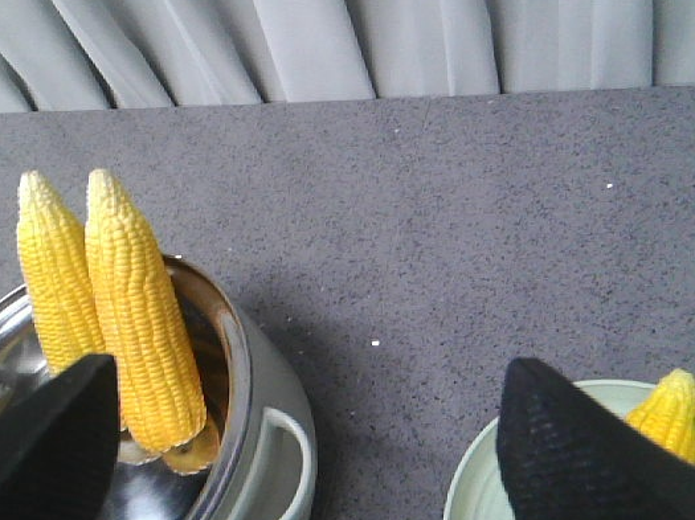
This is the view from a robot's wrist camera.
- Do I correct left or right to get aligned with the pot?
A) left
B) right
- A
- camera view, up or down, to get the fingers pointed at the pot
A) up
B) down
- B
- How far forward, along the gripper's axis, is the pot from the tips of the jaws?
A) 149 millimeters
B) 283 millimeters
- A
